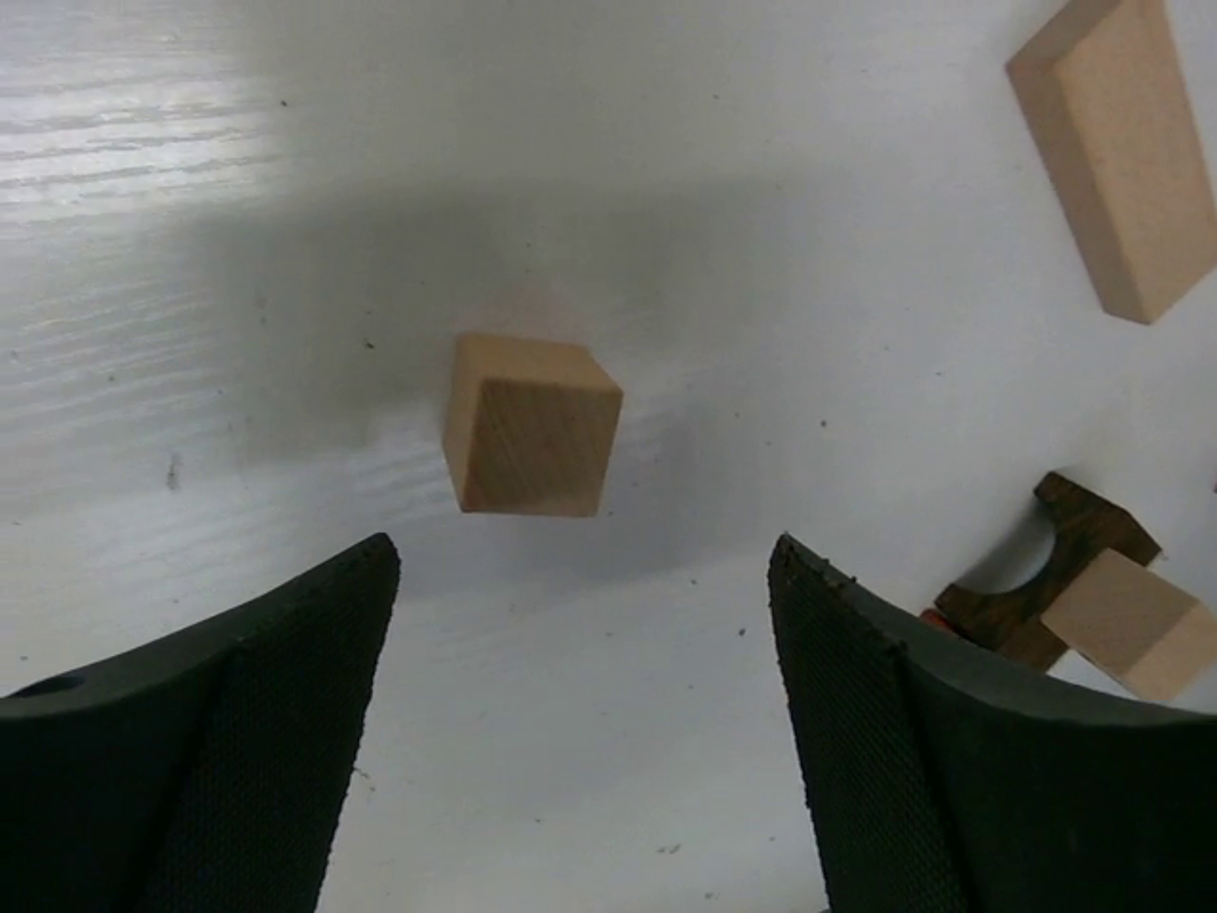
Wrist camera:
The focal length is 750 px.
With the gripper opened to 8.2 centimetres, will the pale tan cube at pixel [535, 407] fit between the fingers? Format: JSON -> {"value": true}
